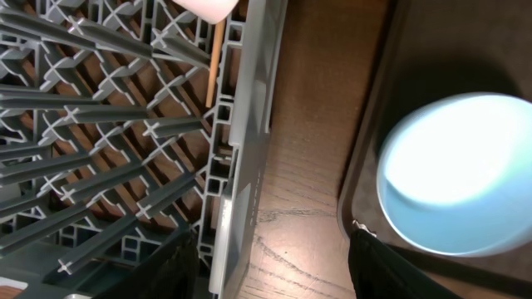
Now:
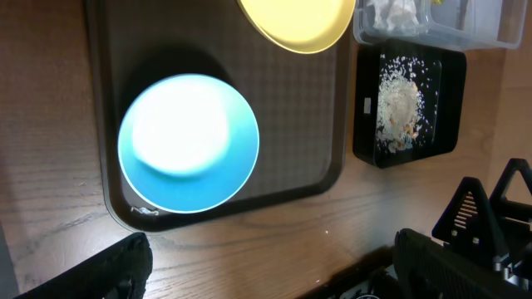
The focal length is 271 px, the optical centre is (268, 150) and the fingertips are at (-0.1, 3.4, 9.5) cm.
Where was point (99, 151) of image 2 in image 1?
[349, 156]
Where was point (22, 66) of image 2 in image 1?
[319, 69]
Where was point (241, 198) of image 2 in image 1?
[476, 265]
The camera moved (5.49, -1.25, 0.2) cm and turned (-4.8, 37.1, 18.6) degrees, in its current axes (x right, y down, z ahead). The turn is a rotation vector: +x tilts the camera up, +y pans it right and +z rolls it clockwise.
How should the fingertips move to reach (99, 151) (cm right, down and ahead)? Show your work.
Same point in image 1: (349, 156)
Lens distortion: small
With the camera's turn undone = (349, 156) rotated by (4.8, -37.1, -18.6) degrees = (164, 136)
Shift in x = 164 - 99 = 65 px
Pixels from centre = 164 - 268 = -104 px
Depth = (focal length × move right - pixels from centre × move ahead) / shift = (271 × 5.49 - (-104) × 0.2) / 65 = (1487.79 - (-20.8)) / 65 = 1508.59 / 65 = 23.2 cm
Right of the camera = (x - centre x) × depth / focal length = (99 - 268) × 23.2 / 271 = -14.5 cm
Down from the camera = (y - centre y) × depth / focal length = (151 - 150) × 23.2 / 271 = 0.1 cm
From the fingertips = (right, down, depth) - fingertips = (-14.5, 0.1, 23.2) - (-0.1, 3.4, 9.5) = (-14.4, -3.3, 13.7) cm
Between the fingers? no
